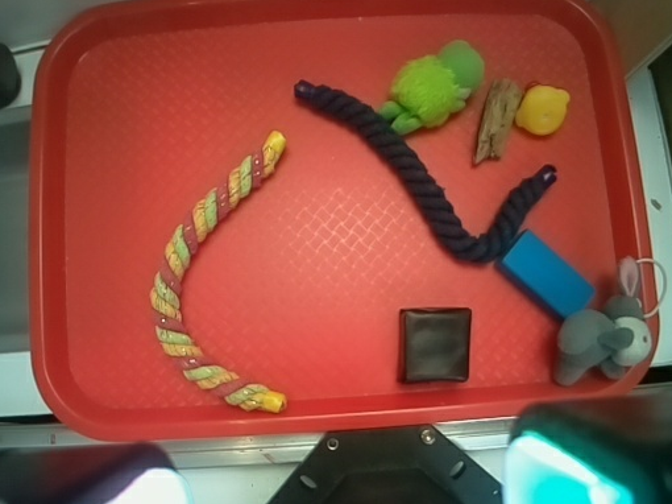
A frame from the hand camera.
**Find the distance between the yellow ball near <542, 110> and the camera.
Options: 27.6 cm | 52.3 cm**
27.6 cm

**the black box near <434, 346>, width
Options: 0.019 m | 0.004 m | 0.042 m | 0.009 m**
0.042 m

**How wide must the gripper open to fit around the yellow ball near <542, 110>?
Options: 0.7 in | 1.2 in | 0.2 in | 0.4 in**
1.2 in

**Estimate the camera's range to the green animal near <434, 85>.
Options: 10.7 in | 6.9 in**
10.7 in

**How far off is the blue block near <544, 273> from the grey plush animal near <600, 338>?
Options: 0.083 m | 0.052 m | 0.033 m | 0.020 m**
0.052 m

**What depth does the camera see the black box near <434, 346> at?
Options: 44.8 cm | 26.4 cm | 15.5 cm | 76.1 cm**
26.4 cm

